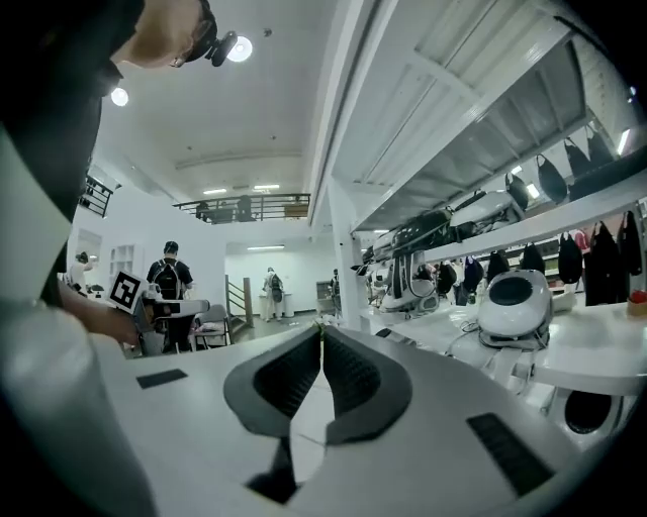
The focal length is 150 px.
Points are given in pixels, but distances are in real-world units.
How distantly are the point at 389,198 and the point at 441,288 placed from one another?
2.701 ft

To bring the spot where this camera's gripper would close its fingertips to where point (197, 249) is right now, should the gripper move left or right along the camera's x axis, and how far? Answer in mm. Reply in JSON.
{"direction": "left", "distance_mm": 2117}

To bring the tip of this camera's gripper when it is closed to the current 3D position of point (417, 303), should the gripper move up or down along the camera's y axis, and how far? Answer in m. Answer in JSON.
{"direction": "down", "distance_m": 0.305}

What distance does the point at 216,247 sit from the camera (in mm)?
2335

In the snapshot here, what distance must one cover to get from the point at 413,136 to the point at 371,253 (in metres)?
1.540

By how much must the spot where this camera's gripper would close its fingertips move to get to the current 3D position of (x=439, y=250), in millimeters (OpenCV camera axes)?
(479, -61, 438)

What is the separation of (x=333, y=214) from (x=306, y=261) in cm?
361.5

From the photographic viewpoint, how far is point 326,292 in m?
5.182

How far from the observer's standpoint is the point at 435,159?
0.526 meters

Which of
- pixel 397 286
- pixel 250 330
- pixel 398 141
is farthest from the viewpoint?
pixel 250 330

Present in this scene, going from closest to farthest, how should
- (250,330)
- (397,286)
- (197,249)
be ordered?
(397,286)
(197,249)
(250,330)

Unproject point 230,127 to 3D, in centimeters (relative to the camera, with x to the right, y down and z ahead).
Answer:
(-291.2, -389.9, 350.3)

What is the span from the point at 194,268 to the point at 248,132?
14.885 feet

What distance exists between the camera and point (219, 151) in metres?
4.291

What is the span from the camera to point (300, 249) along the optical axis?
529.9cm

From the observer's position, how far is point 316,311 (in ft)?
16.589

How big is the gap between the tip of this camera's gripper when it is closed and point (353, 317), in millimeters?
1511

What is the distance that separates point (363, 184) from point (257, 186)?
19.756 ft

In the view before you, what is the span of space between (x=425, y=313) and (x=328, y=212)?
2421 mm

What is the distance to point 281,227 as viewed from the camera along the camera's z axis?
430.6 centimetres

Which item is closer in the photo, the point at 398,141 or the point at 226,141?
the point at 398,141

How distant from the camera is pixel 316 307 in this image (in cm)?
505.8

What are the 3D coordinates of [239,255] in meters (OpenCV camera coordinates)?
(-2.948, 0.106, 4.867)

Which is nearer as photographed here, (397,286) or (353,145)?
(397,286)

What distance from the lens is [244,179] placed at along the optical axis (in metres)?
5.987

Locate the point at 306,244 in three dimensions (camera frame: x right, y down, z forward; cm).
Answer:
(-63.3, -28.6, 535.6)
